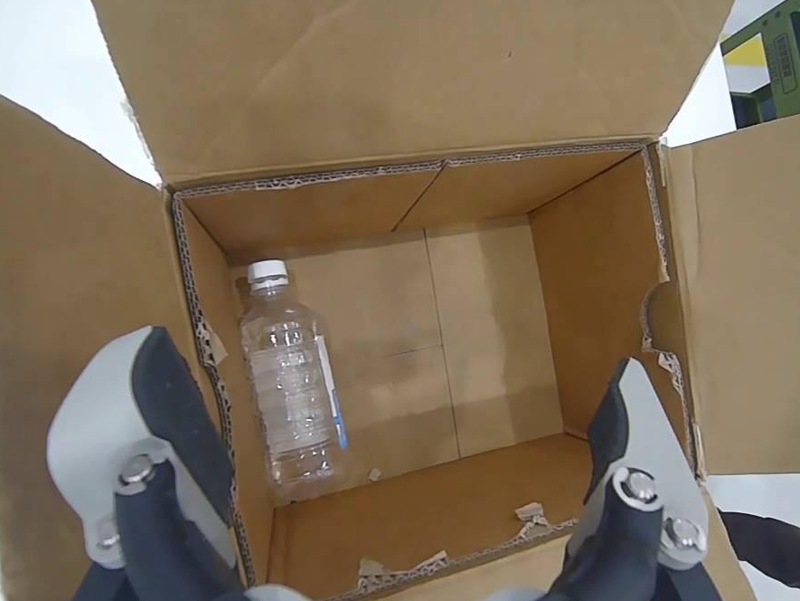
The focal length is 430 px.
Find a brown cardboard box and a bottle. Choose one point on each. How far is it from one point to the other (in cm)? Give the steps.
Brown cardboard box: at (403, 80), depth: about 20.0 cm
Bottle: at (283, 342), depth: about 32.5 cm
Gap in the image plane: about 15.2 cm
Depth gap = 32.5 - 20.0 = 12.5 cm
Total distance = sqrt(gap in the image plane^2 + depth gap^2) = sqrt(15.2^2 + 12.5^2) = 19.7 cm
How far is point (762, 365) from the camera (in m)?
0.27
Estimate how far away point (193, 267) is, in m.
0.23
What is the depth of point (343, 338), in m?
0.39
